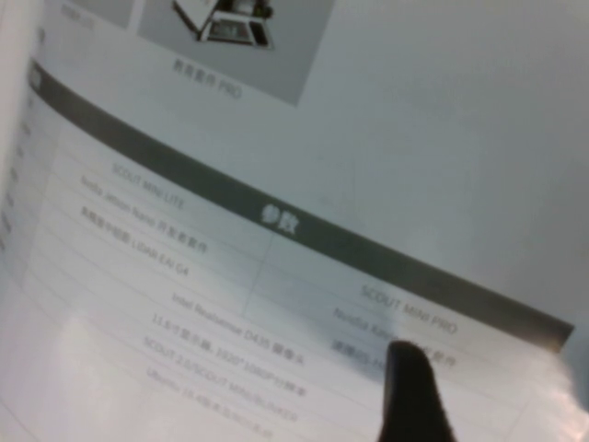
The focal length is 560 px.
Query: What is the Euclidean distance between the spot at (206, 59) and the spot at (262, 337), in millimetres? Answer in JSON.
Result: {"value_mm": 74}
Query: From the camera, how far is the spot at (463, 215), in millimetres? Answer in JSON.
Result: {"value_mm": 127}
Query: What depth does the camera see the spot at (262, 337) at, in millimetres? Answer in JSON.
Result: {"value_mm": 149}
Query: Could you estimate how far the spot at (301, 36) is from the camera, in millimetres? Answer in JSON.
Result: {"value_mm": 134}
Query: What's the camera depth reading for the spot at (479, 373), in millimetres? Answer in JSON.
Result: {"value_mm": 133}
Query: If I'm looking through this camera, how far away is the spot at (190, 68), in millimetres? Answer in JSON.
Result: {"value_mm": 147}
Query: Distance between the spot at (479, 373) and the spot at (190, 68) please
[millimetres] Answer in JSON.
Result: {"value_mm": 105}
